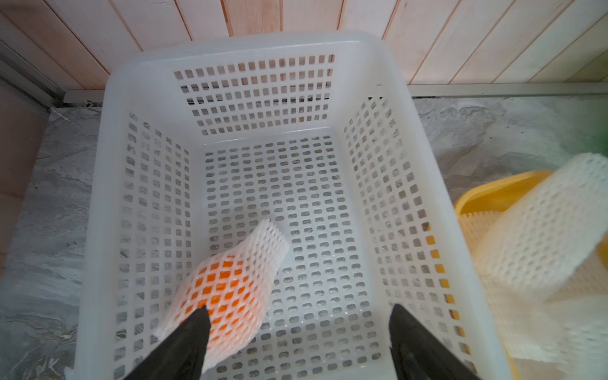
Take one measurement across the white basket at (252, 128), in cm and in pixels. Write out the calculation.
Actual size ≈ 26.8 cm
Edge pixels: (90, 206), (450, 205)
Apparent size = sqrt((450 - 90)^2 + (206 - 205)^2) = 360 px
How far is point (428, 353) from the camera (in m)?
0.066
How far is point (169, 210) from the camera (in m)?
0.223
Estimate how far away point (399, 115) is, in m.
0.185
